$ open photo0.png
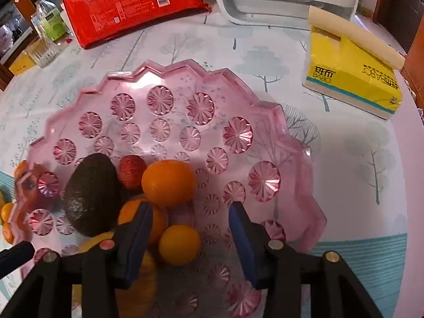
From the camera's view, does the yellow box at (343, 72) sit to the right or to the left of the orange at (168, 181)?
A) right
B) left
A
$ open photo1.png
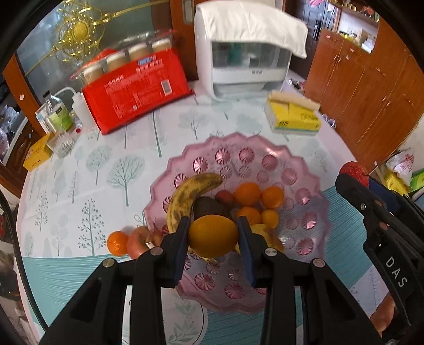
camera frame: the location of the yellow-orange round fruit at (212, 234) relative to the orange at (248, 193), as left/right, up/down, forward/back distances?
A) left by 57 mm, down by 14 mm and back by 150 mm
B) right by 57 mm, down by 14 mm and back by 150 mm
A
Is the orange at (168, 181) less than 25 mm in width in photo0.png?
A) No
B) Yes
A
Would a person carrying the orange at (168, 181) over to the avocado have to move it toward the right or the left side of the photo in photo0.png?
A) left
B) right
A
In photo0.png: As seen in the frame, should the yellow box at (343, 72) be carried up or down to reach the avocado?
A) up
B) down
B
